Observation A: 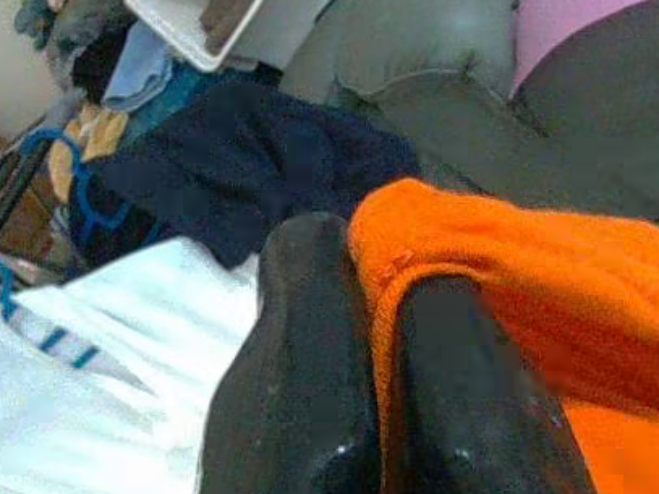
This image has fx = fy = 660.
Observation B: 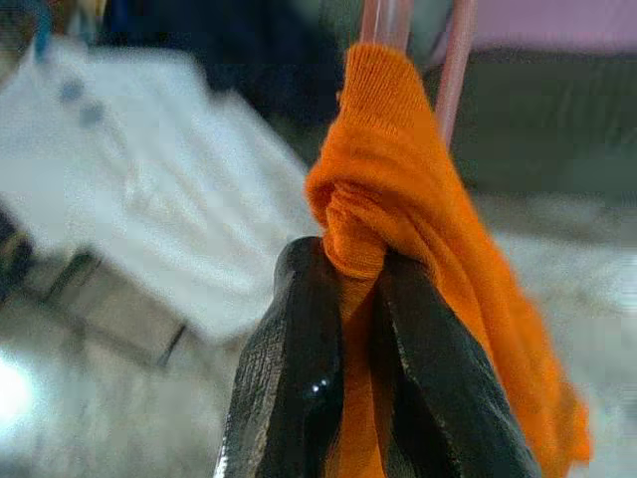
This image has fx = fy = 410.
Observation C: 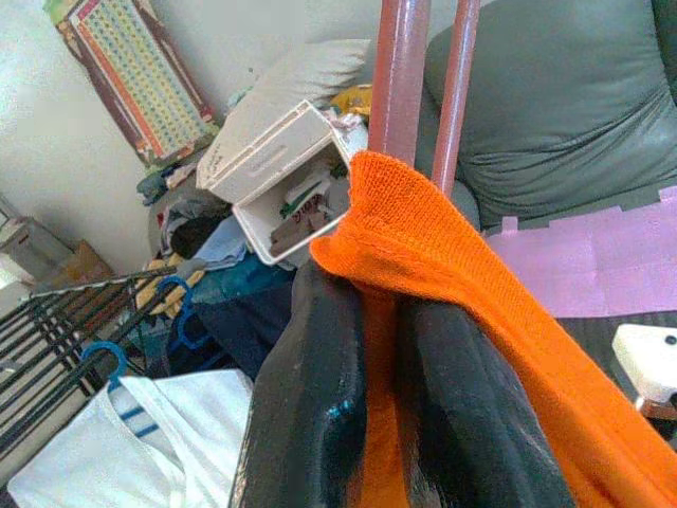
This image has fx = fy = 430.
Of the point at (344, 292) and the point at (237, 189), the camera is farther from the point at (237, 189).
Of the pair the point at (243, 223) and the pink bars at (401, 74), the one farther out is the point at (243, 223).
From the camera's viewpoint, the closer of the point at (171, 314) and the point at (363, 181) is the point at (363, 181).
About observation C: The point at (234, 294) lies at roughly 115.7 centimeters from the camera.
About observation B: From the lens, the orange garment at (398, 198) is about 7.4 centimeters away.
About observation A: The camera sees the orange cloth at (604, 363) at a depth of 9.0 centimeters.
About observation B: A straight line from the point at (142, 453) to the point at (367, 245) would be 119.5 centimeters long.
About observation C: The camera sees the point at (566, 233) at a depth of 102.6 centimeters.
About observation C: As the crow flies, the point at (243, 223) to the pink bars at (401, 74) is 116.7 centimeters.
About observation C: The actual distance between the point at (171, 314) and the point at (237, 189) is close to 38.5 centimeters.
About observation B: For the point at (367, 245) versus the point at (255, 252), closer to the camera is the point at (367, 245).
